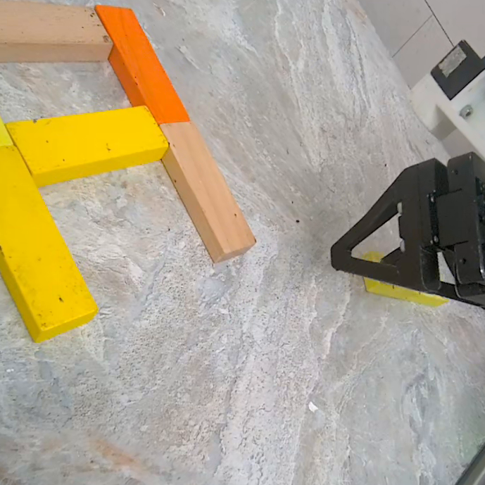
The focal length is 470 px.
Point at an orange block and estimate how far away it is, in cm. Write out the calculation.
Pixel: (134, 61)
Opposite edges: (105, 5), (167, 123)
Size in the image = √((167 − 105)² + (123 − 5)²) = 133 px
Physical size ≈ 8.7 cm
Distance from the camera = focal length × physical size ÷ size in the image = 470 × 8.7 ÷ 133 = 30.7 cm
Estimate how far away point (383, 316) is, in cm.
36.9
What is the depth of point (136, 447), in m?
0.23
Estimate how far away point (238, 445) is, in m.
0.26
